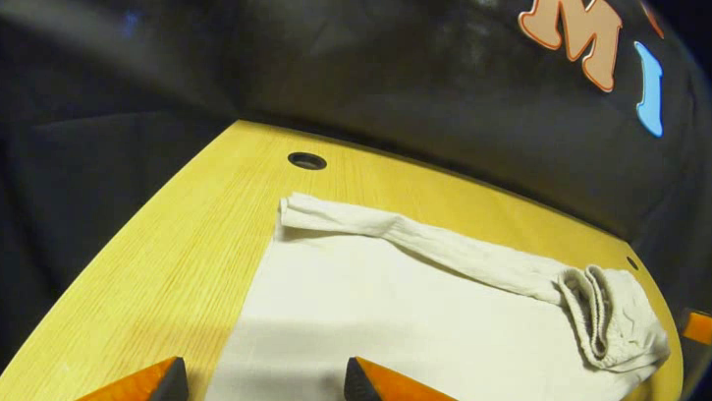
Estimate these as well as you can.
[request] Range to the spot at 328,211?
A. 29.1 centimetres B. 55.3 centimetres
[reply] A. 29.1 centimetres
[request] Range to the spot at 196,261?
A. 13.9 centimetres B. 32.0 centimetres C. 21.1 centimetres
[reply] C. 21.1 centimetres
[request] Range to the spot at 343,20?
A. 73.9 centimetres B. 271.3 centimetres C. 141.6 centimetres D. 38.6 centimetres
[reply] D. 38.6 centimetres
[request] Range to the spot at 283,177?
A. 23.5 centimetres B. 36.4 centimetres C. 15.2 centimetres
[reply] B. 36.4 centimetres
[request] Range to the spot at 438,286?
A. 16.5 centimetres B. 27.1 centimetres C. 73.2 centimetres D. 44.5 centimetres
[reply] B. 27.1 centimetres
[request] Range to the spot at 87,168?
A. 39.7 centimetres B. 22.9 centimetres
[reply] A. 39.7 centimetres
